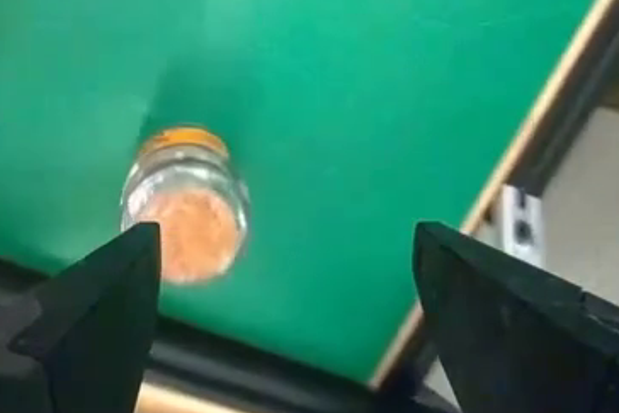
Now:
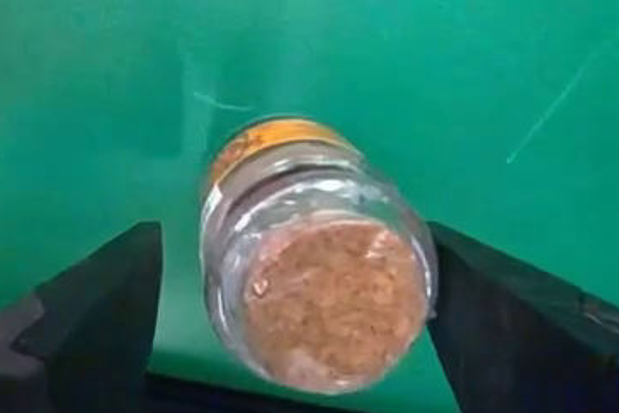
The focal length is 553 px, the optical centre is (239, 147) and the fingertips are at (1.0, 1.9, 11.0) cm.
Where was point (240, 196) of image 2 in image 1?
[148, 170]
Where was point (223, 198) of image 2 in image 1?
[139, 169]
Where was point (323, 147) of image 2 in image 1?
[205, 150]
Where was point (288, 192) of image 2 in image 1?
[173, 172]
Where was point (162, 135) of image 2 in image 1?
[109, 125]
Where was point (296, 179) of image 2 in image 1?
[180, 165]
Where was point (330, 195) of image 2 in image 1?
[197, 177]
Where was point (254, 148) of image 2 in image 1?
[164, 143]
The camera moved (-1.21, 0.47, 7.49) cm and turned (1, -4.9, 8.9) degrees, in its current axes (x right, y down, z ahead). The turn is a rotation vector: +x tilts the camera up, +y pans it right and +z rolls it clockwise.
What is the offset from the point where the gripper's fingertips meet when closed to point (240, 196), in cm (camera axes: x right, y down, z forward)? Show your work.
Match in image 1: (148, 170)
Lens distortion: small
Corrected for the turn = (148, 170) rotated by (-1, 4.9, -8.9) degrees = (201, 189)
Disparity in x = 201 - 240 = -39 px
Pixels from centre = 201 - 239 = -38 px
Depth = (focal length * move right - pixels from centre * move ahead) / disparity = (553 * (-1.21) - (-38) * 7.49) / (-39) = (-669.13 - (-284.62)) / (-39) = -384.51 / (-39) = 9.9 cm
Right of the camera = (x - centre x) * depth / focal length = (240 - 239) * 9.9 / 553 = 0.0 cm
Down from the camera = (y - centre y) * depth / focal length = (196 - 147) * 9.9 / 553 = 0.9 cm
From the fingertips = (right, down, depth) - fingertips = (0.0, 0.9, 9.9) - (1.0, 1.9, 11.0) = (-1.0, -1.0, -1.1) cm
Would closing now pinch that exact spot? maybe
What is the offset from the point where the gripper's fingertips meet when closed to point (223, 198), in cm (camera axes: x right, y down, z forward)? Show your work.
Match in image 1: (139, 169)
Lens distortion: small
Corrected for the turn = (139, 169) rotated by (-1, 4.9, -8.9) degrees = (192, 190)
Disparity in x = 192 - 223 = -31 px
Pixels from centre = 192 - 239 = -47 px
Depth = (focal length * move right - pixels from centre * move ahead) / disparity = (553 * (-1.21) - (-47) * 7.49) / (-31) = (-669.13 - (-352.03)) / (-31) = -317.1 / (-31) = 10.2 cm
Right of the camera = (x - centre x) * depth / focal length = (223 - 239) * 10.2 / 553 = -0.3 cm
Down from the camera = (y - centre y) * depth / focal length = (198 - 147) * 10.2 / 553 = 0.9 cm
From the fingertips = (right, down, depth) - fingertips = (-0.3, 0.9, 10.2) - (1.0, 1.9, 11.0) = (-1.3, -1.0, -0.8) cm
Would closing now pinch that exact spot? maybe
